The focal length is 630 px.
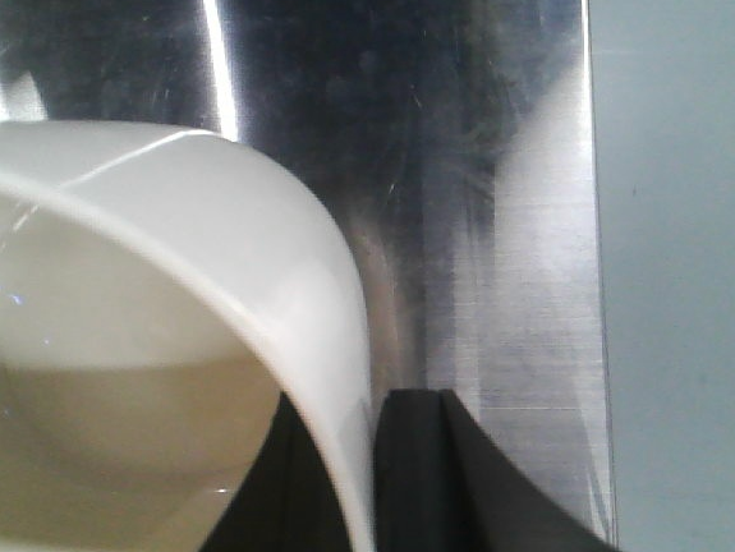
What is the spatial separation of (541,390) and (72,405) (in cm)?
18.0

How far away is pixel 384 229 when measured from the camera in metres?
0.267

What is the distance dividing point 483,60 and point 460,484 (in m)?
0.218

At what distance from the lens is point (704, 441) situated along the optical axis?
36.73 inches

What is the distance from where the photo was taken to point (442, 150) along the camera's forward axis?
266mm

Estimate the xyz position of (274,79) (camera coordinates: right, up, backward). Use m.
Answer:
(-0.040, 0.085, -0.272)

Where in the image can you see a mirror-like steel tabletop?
[519, 235]

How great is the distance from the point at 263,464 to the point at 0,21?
28.7cm

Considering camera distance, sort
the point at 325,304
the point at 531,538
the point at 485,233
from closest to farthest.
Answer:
1. the point at 531,538
2. the point at 325,304
3. the point at 485,233

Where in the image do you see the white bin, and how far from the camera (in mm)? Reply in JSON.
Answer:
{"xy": [150, 364], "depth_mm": 165}

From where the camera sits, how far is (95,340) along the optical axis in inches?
6.44

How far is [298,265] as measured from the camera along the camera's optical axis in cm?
9.4

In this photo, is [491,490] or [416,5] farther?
[416,5]

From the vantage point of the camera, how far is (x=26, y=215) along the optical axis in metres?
0.150

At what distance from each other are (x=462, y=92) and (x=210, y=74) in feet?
0.357

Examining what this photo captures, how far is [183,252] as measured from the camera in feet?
0.242

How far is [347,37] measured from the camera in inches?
10.64

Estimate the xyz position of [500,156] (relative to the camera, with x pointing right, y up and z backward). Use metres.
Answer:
(0.055, 0.050, -0.264)

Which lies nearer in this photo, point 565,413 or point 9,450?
point 9,450
